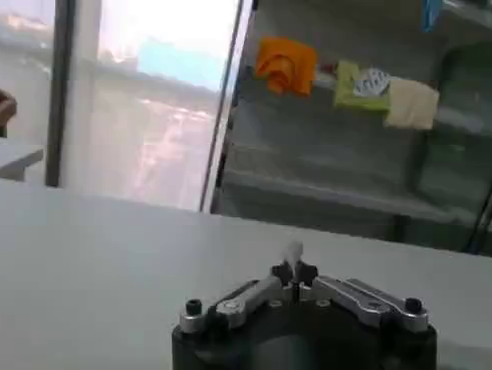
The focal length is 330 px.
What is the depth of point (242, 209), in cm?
148.3
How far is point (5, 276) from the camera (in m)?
0.28
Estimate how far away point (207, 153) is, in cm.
159.0
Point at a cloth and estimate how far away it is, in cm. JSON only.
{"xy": [286, 60], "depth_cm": 98.3}
